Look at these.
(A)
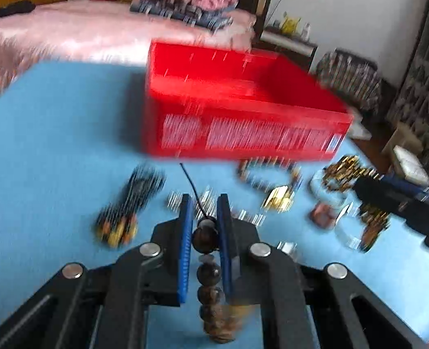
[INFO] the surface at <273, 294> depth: 6.3 cm.
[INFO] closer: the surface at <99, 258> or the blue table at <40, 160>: The surface at <99, 258>.
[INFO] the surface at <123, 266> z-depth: 7.2 cm.
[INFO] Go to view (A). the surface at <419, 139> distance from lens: 131.2 cm.
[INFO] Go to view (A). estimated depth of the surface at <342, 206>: 24.4 cm.
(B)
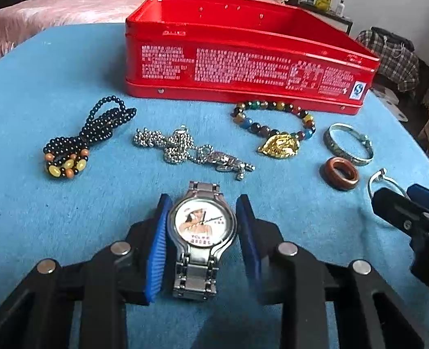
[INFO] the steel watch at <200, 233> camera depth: 10.0 cm.
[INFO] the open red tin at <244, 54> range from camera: 17.8 cm.
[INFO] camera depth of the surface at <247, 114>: 20.4 cm.
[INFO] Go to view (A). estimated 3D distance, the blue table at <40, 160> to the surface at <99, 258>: 12.3 cm.
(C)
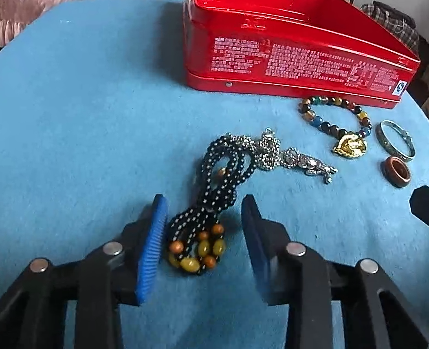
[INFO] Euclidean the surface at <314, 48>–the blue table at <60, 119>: 19.6 cm.
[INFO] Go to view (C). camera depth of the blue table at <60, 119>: 15.0 cm.
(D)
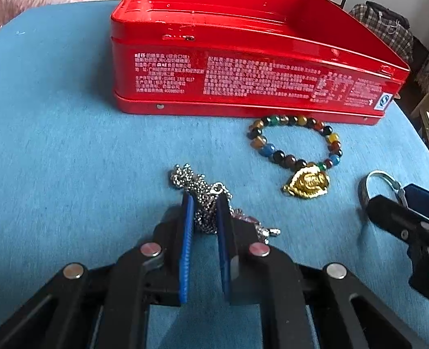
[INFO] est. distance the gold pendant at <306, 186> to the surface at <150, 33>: 12.5 cm.
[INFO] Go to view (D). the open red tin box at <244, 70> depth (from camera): 14.3 cm.
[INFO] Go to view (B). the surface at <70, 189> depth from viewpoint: 12.7 cm.
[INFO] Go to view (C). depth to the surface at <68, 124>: 14.8 cm.
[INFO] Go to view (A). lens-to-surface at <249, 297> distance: 6.9 cm.
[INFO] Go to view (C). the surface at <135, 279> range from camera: 6.7 cm.
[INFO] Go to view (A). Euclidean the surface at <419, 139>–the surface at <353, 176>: 179.3 cm.
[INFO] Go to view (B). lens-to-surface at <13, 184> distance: 11.9 cm.
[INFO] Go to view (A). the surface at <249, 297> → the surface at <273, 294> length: 0.9 cm.
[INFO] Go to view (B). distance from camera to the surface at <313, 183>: 15.8 cm.
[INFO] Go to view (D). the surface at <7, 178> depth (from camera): 11.4 cm.
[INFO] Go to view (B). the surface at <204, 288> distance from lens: 9.4 cm.
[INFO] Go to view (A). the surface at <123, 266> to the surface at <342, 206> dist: 23.8 cm.
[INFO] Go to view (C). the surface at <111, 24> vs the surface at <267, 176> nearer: The surface at <267, 176>.
